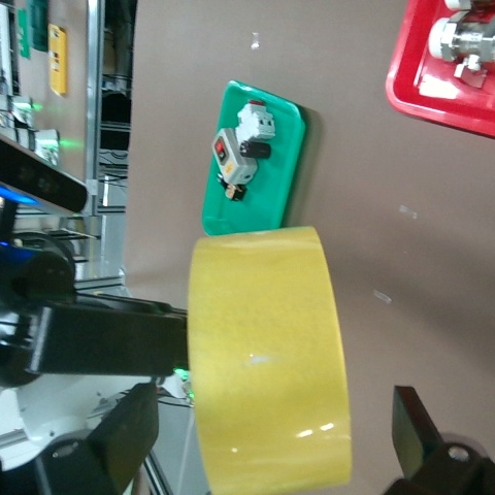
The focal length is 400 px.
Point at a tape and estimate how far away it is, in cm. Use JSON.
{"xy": [265, 344], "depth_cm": 13.0}
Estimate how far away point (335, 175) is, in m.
0.627
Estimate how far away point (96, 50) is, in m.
1.745
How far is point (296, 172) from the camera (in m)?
0.698
